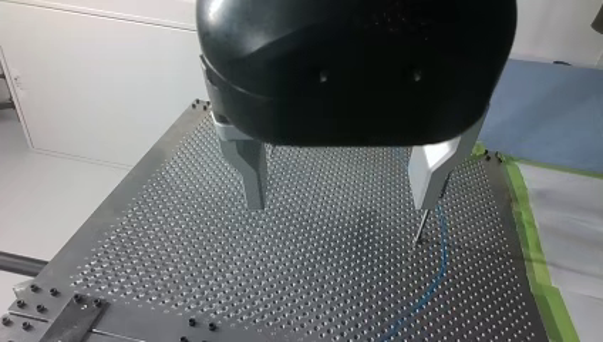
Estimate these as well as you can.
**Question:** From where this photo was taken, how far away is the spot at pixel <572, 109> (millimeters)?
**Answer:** The depth is 1283 mm.

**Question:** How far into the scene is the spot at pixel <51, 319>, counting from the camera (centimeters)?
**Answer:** 60.1 cm, roughly.

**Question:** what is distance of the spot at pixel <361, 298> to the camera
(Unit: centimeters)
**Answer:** Approximately 69.2 cm.

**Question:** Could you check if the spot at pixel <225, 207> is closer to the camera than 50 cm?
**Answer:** No.

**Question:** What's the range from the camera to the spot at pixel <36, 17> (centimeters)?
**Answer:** Estimated at 161.9 cm.

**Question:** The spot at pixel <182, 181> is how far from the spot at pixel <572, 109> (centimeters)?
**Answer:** Straight line: 113.5 cm.

